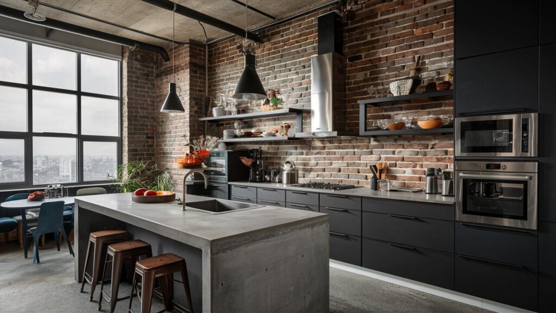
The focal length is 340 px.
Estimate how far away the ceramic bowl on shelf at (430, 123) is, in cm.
356.8
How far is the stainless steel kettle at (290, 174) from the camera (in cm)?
493.0
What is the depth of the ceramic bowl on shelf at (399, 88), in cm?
378.9
